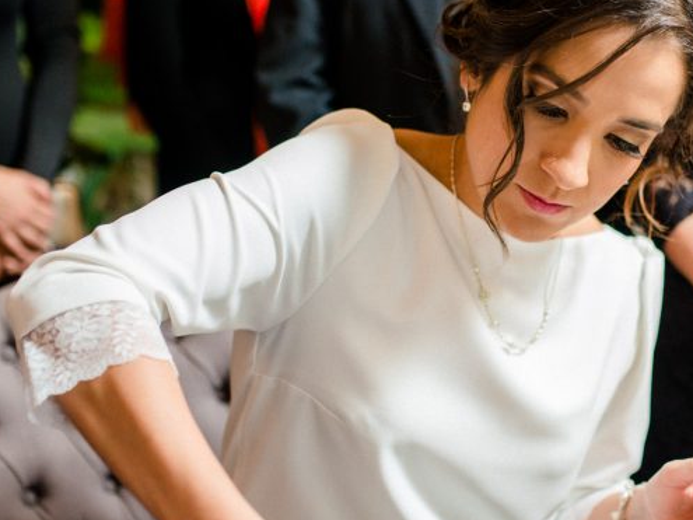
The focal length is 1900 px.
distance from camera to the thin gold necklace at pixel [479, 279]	1.5 metres
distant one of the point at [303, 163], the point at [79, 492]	the point at [79, 492]
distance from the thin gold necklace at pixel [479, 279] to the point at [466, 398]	0.1 metres
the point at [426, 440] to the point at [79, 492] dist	0.3 metres
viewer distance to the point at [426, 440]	1.4 metres
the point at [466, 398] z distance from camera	1.4 metres
